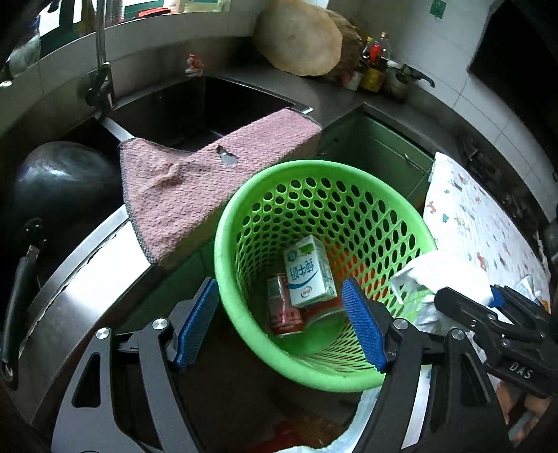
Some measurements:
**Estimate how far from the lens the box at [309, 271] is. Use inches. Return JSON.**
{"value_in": 13.3}

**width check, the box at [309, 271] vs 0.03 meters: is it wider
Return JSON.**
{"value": true}

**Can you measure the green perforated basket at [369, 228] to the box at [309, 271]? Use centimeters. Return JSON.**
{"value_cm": 11.8}

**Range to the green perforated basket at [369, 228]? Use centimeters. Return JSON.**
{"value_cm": 32.3}

